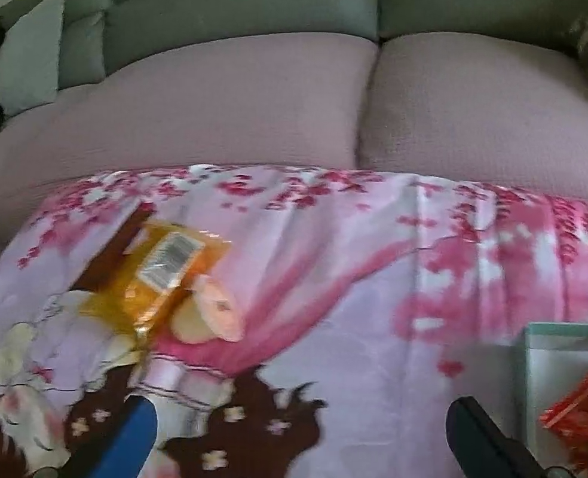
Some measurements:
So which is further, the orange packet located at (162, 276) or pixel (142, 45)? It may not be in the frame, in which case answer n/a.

pixel (142, 45)

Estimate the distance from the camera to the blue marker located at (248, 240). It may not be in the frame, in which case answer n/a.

n/a

